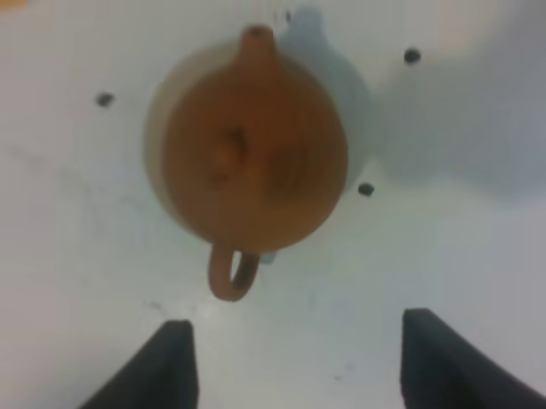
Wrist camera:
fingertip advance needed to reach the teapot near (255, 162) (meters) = 0.105
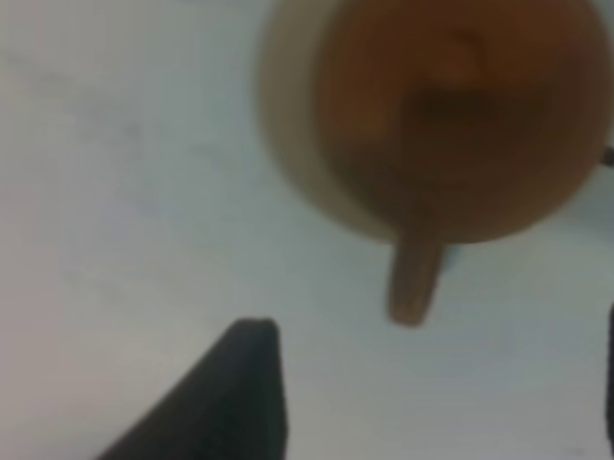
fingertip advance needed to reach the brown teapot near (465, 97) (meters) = 0.095
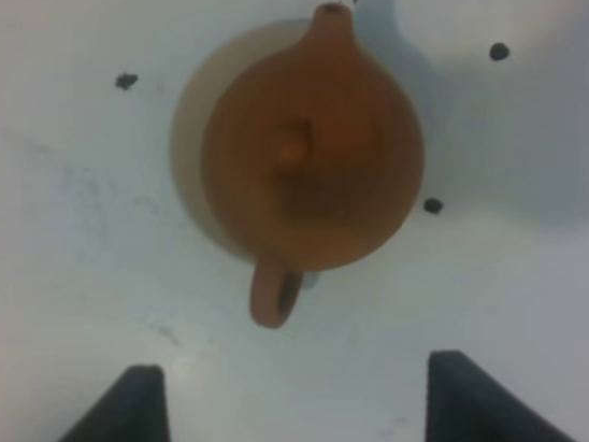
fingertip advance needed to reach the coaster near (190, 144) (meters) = 0.196
